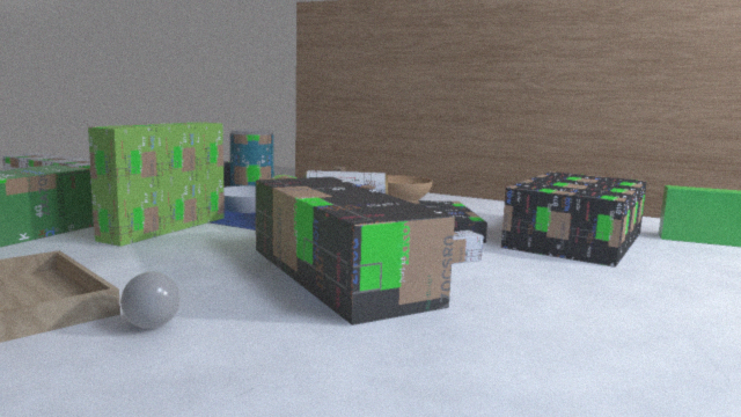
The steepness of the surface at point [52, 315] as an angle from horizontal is 90 degrees.
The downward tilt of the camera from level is 11 degrees.
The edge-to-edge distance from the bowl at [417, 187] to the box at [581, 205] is 203 millimeters.
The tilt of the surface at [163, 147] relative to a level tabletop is 90 degrees.
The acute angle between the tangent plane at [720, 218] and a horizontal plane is 90 degrees.
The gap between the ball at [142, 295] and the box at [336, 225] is 118 millimeters.
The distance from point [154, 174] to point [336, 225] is 322 millimeters.
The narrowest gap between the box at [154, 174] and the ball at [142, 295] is 225 millimeters.
